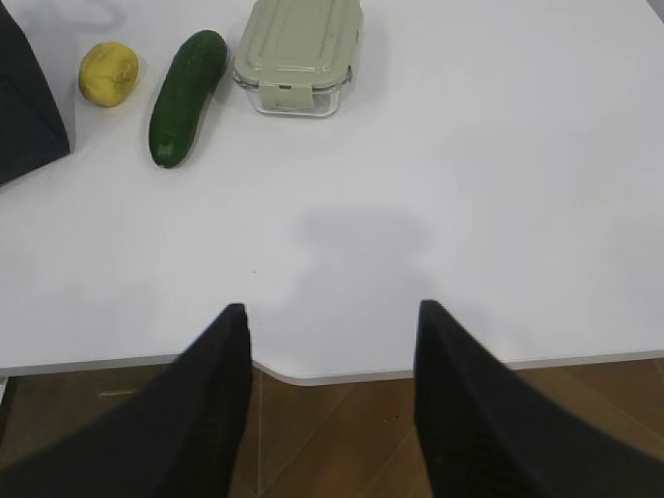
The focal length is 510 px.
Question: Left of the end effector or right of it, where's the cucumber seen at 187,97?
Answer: left

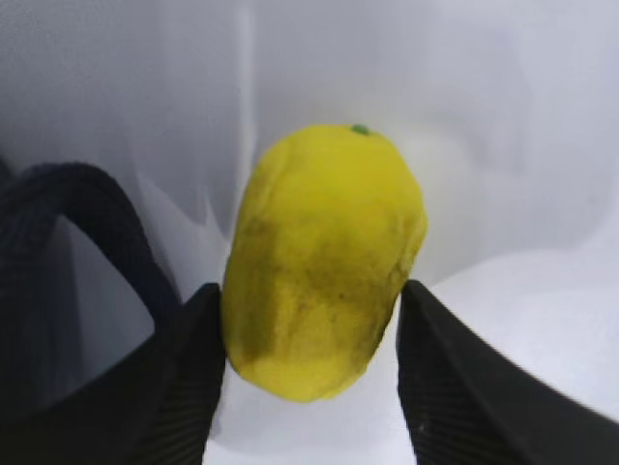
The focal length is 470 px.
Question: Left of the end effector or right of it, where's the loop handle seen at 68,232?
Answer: left

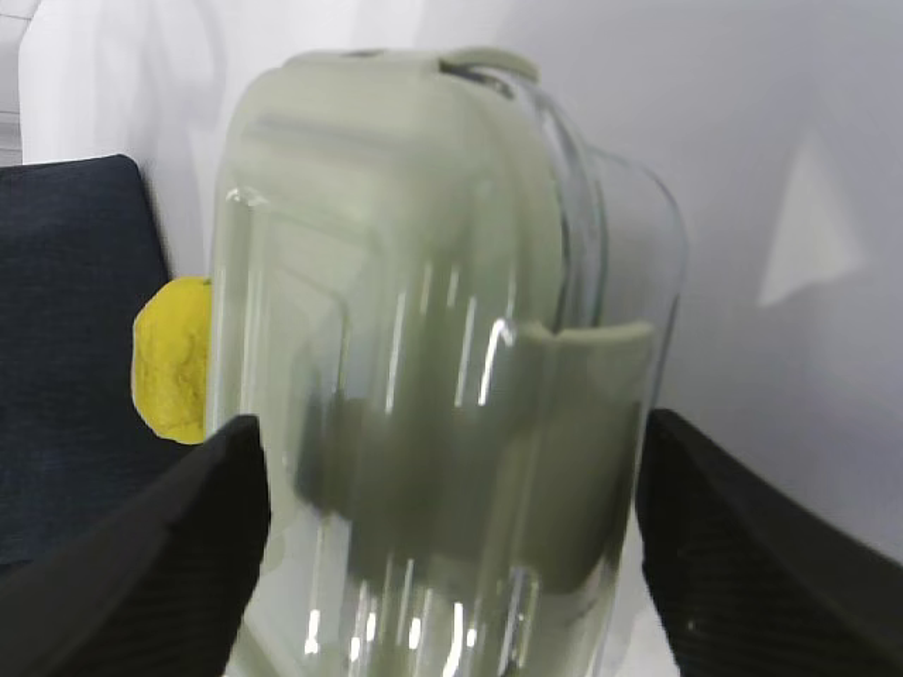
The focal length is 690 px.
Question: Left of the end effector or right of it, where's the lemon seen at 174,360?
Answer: left

